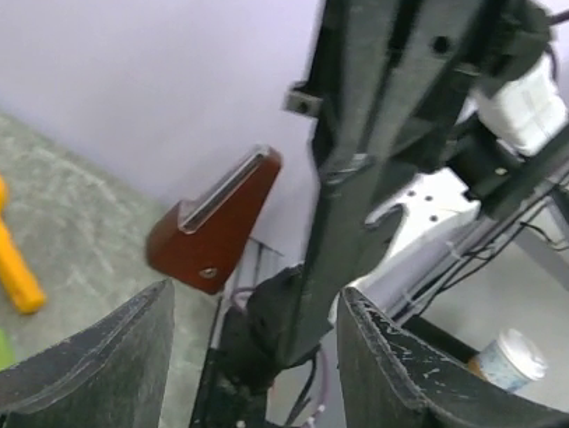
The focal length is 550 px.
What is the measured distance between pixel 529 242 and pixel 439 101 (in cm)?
67.2

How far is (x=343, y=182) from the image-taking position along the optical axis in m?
0.138

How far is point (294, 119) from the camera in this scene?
2.576 ft

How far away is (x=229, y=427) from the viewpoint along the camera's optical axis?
563 mm

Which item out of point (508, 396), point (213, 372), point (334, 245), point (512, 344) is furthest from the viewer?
point (512, 344)

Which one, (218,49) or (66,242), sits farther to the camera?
(218,49)

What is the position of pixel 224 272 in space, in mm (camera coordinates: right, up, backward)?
(-78, -75, -704)

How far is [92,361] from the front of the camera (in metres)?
0.089

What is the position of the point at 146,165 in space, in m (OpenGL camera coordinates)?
(-0.209, 0.073, -0.828)

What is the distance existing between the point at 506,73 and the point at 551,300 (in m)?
0.822

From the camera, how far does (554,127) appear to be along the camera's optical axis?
0.507m

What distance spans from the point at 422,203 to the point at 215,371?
0.292 m

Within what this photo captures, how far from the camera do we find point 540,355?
2.722 ft

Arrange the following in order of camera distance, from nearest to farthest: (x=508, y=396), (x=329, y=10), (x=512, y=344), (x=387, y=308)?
(x=508, y=396), (x=329, y=10), (x=512, y=344), (x=387, y=308)

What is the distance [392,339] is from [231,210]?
0.568 meters

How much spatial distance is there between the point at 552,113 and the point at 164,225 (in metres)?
0.459

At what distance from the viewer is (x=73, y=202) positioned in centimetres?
69.7

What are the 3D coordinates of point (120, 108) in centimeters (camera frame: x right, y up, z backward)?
(-23.5, 15.1, -78.6)

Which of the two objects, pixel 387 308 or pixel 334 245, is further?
pixel 387 308

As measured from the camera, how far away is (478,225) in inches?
32.30

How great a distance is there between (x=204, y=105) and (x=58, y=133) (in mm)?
227

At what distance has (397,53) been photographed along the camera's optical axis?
0.204 metres

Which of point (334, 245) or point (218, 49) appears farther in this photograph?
point (218, 49)
